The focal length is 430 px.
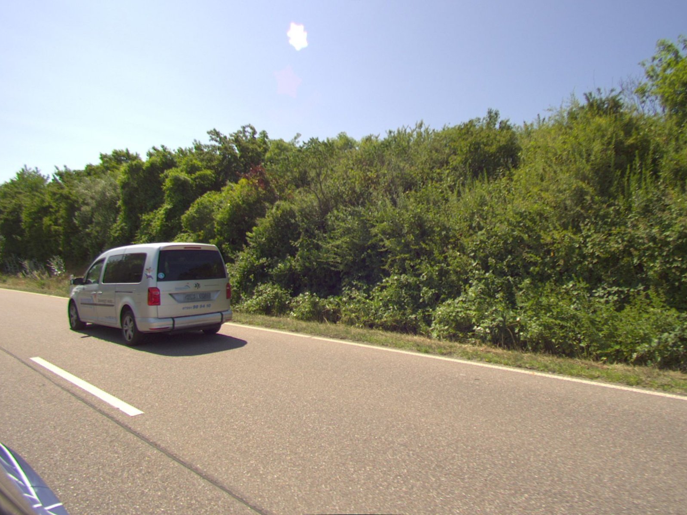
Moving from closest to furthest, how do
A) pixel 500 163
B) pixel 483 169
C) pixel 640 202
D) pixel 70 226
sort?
pixel 640 202 < pixel 500 163 < pixel 483 169 < pixel 70 226

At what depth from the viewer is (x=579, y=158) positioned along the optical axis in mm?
9413

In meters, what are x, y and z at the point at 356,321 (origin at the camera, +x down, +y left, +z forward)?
(1.54, -0.32, 10.60)

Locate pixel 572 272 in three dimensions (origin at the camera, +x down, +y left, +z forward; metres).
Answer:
(0.29, -4.73, 8.68)

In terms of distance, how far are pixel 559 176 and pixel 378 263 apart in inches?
195

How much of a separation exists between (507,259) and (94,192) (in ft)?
87.5

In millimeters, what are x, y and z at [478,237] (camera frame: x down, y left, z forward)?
(-492, -3372, 10512)

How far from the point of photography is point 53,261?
112 feet

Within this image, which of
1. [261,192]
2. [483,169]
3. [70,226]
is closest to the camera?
[483,169]

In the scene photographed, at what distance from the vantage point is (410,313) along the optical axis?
33.5 feet

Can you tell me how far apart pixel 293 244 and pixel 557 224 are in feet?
27.9

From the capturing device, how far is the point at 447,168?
587 inches

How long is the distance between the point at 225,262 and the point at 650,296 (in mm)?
7323

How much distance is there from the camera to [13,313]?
1386 centimetres

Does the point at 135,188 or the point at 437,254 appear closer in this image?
the point at 437,254

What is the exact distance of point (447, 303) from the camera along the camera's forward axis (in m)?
10.3

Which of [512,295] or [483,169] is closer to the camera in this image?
[512,295]

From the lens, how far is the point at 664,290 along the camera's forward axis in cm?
722

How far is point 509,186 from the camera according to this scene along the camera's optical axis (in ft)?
38.0

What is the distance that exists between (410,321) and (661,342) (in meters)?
4.87

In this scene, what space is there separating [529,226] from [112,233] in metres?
24.3

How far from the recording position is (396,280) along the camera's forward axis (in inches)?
399

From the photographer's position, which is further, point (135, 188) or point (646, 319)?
point (135, 188)
